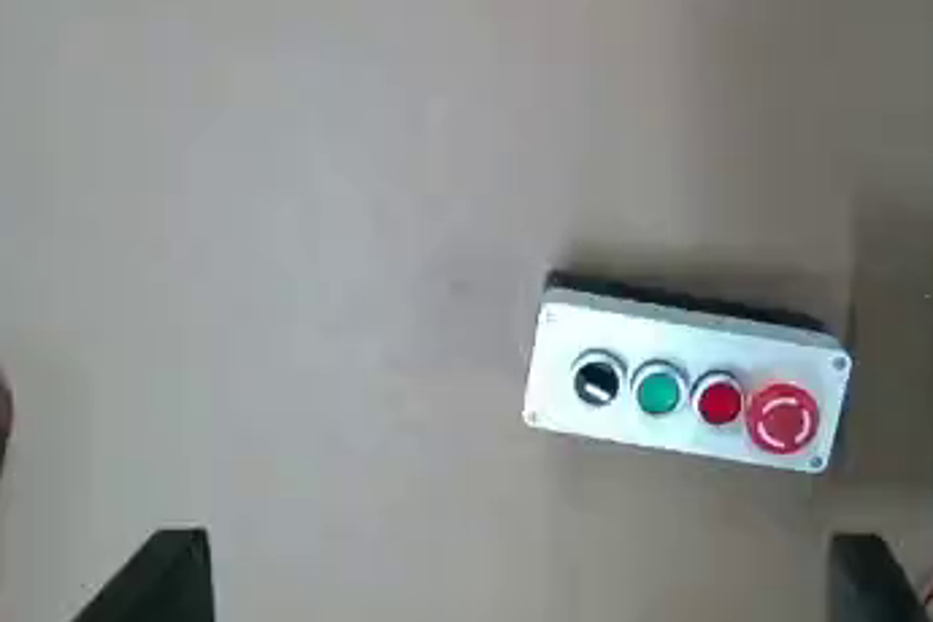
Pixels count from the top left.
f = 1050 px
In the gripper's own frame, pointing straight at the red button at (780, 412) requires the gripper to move down.
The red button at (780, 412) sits 414 mm from the gripper's fingertips.
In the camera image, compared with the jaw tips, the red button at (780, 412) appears higher.
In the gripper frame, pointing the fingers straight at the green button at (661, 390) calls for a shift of 43 mm right and 95 mm down.
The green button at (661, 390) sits 406 mm from the gripper's fingertips.
